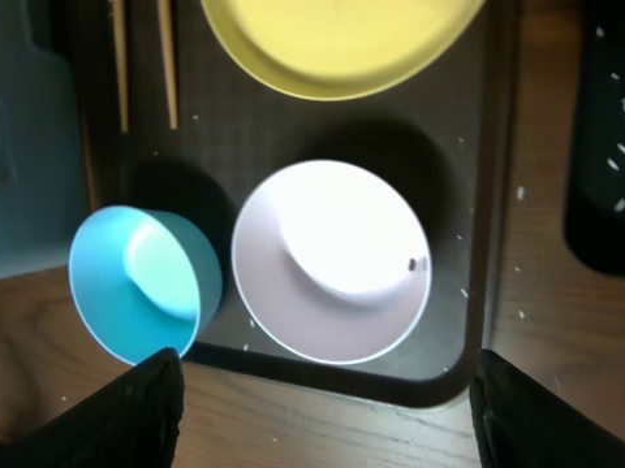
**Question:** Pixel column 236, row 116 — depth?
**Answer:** 29.6 centimeters

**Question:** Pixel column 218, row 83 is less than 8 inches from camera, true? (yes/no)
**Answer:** No

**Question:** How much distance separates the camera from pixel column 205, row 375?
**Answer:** 35.7 centimeters

